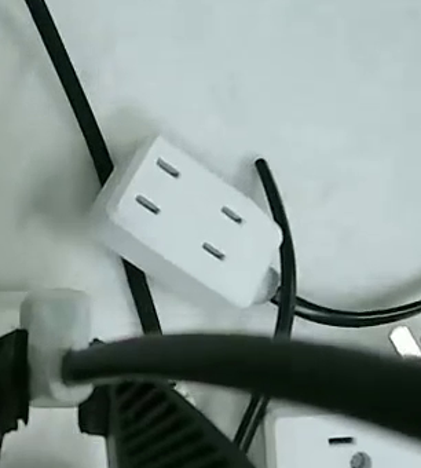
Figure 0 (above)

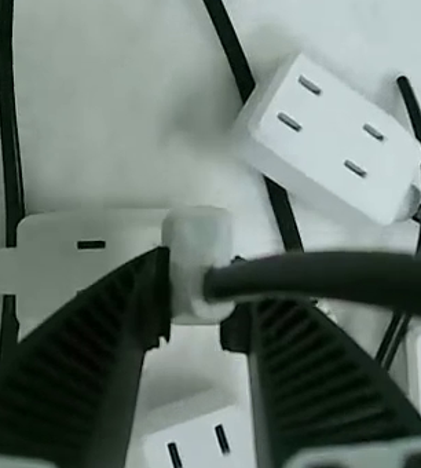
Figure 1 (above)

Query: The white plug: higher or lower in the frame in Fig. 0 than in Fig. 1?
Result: lower
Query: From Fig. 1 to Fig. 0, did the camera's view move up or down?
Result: up
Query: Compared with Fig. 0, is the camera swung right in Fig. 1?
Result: no
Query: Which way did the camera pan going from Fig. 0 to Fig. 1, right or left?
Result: left
